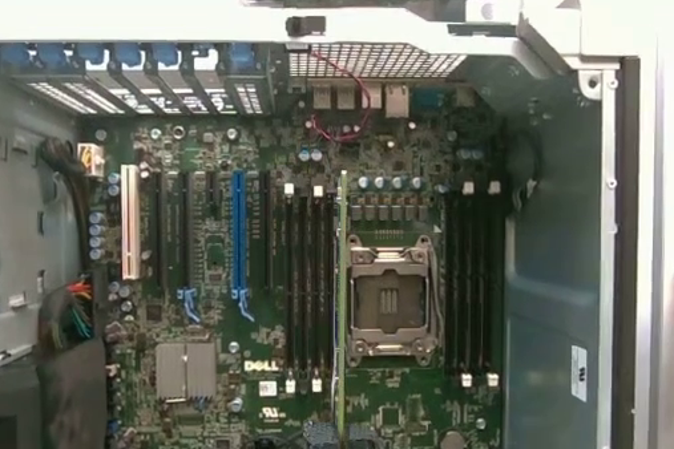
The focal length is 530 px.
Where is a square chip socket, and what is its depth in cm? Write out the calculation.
Pixel: (391, 279)
Edge pixels: (393, 247), (393, 355)
Apparent size = 355 - 247 = 108 px
Physical size ≈ 8.5 cm
Depth = focal length × physical size / apparent size = 530 × 8.5 / 108 = 41.7 cm
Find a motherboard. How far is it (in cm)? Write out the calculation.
Pixel: (217, 211)
Edge pixels: (110, 312), (501, 281)
Apparent size = √((501 - 110)² + (312 - 281)²) = 392 px
Physical size ≈ 31.1 cm
Depth = focal length × physical size / apparent size = 530 × 31.1 / 392 = 42.0 cm
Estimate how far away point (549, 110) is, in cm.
33.7
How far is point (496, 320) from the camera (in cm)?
41.9
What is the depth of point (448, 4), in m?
0.404
